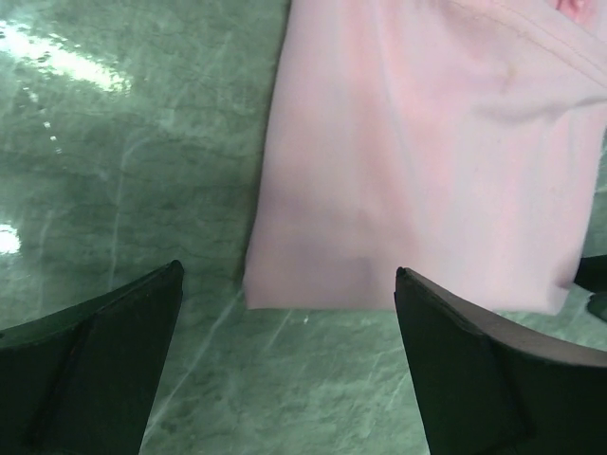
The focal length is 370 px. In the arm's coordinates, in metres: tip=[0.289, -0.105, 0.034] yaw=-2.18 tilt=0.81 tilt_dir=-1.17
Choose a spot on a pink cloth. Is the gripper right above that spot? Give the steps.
Pink cloth: at (437, 125)
Spot straight below the gripper: (270, 262)
Gap right in the picture ≈ 0.088 m
Gap up in the picture ≈ 0.061 m
Picture right, in the arm's axes = (cos(yaw), sin(yaw)) = (cos(-2.18), sin(-2.18)) = (-0.572, -0.820)
Picture up, in the arm's axes = (-sin(yaw), cos(yaw)) = (0.820, -0.572)
Move = gap right × picture right + gap up × picture up = 0.088 × (-0.572, -0.820) + 0.061 × (0.820, -0.572) = (0.000, -0.107) m
Target = tip + move = (0.289, -0.105) + (0.000, -0.107) = (0.289, -0.212) m
Distance to move = √(0.000² + (-0.107)²) = 0.107 m
Lined up (within 0.02 m)? 0.107 ≥ 0.02, so no
